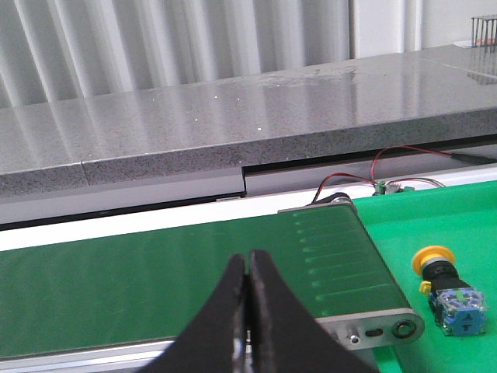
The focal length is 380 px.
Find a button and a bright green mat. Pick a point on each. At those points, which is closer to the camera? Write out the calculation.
Button: at (450, 286), depth ≈ 32.6 cm
Bright green mat: at (435, 218), depth ≈ 46.6 cm
Comparison: 32.6 < 46.6
Closer to the camera: button
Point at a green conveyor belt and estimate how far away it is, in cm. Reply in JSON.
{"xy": [155, 280], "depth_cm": 32.5}
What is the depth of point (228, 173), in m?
0.588
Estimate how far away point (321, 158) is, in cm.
59.1
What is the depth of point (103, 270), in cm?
34.9
